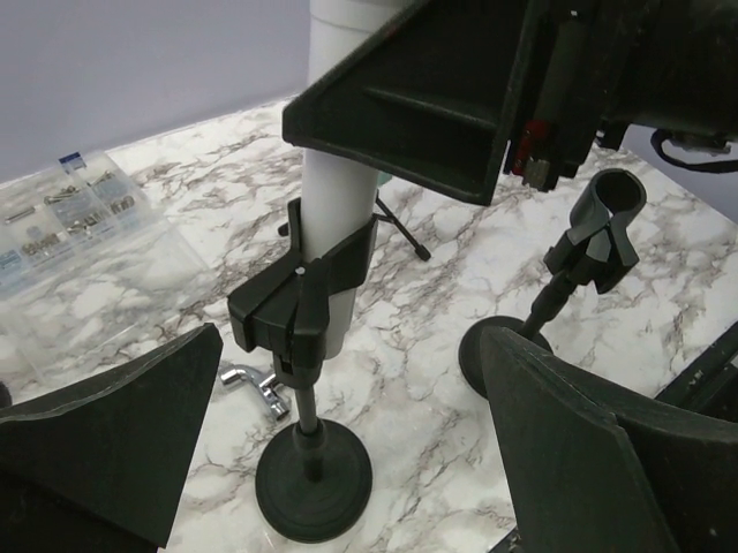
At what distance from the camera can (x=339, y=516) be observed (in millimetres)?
401

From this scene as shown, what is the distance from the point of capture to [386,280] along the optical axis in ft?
1.881

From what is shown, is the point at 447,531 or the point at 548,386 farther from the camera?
the point at 447,531

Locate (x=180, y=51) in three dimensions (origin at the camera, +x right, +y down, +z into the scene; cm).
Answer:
(-27.4, -33.0, 63.9)

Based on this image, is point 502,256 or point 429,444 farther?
point 502,256

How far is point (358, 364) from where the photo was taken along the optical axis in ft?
1.649

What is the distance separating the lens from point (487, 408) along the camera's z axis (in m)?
0.485

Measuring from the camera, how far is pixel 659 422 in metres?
0.071

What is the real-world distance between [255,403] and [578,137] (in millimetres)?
420

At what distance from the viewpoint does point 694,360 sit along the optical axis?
0.544 meters

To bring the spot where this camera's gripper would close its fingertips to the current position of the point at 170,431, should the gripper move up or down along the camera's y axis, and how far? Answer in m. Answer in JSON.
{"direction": "down", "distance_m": 0.019}

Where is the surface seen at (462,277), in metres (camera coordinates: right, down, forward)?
(0.118, -0.006, 0.586)

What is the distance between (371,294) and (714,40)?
0.461 metres

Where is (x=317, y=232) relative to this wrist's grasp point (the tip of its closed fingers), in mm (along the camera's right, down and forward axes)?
(-17, -40, 48)

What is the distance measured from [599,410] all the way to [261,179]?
0.639 meters

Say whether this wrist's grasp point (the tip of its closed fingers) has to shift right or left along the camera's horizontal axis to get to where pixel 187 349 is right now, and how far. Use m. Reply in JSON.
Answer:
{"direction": "left", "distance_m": 0.045}

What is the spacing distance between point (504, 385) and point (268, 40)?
0.737 m

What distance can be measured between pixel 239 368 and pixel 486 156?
395 millimetres

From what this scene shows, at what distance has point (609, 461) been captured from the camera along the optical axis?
0.070m

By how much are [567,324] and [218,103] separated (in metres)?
0.625

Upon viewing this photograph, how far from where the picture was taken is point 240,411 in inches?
18.13

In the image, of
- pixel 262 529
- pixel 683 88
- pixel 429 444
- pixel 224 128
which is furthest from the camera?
pixel 224 128

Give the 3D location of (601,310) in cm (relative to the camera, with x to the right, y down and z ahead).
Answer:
(29.3, 3.6, 57.4)

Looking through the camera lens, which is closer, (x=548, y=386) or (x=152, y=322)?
(x=548, y=386)

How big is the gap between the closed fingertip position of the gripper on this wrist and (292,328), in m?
0.031

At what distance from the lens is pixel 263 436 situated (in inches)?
17.65

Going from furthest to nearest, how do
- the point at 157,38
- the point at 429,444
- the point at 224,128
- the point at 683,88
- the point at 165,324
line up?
1. the point at 224,128
2. the point at 157,38
3. the point at 165,324
4. the point at 429,444
5. the point at 683,88
